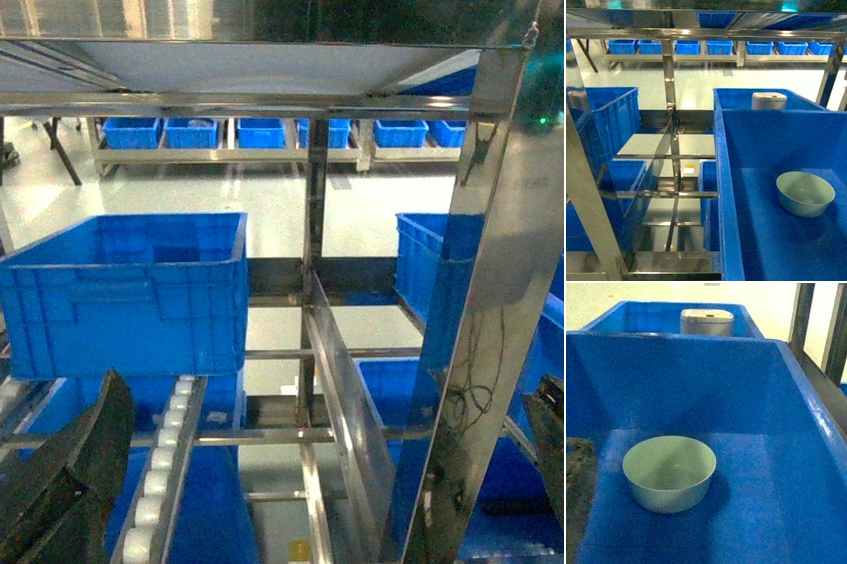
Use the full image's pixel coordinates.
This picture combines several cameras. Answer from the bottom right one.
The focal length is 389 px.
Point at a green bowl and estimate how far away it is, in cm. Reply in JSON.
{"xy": [668, 470], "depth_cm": 54.4}
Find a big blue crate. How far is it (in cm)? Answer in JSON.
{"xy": [809, 448], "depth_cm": 38.2}
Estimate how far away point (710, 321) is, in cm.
89.6
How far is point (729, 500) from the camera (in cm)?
50.0
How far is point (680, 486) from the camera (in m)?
0.52
